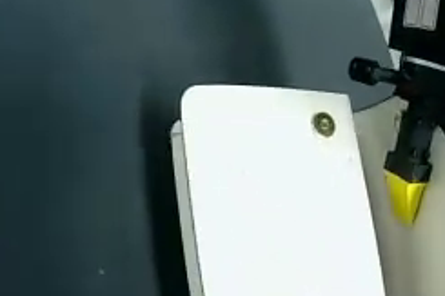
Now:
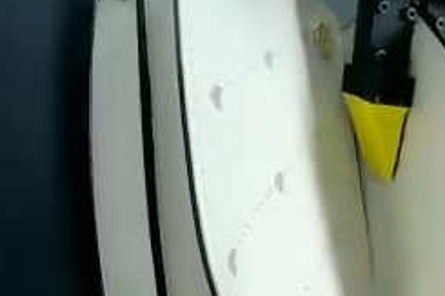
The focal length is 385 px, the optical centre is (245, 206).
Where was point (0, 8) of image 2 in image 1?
[91, 90]
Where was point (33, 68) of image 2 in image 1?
[111, 131]
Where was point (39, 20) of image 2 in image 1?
[115, 100]
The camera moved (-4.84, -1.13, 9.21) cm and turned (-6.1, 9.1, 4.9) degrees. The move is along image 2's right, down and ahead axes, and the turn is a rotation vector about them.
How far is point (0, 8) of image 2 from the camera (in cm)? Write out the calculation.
Same point in image 1: (91, 90)
Lens distortion: too large to triangulate
Estimated depth ≈ 11.9 cm
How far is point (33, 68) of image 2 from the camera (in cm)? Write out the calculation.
Same point in image 1: (111, 131)
Lens distortion: too large to triangulate
Estimated depth ≈ 13.0 cm
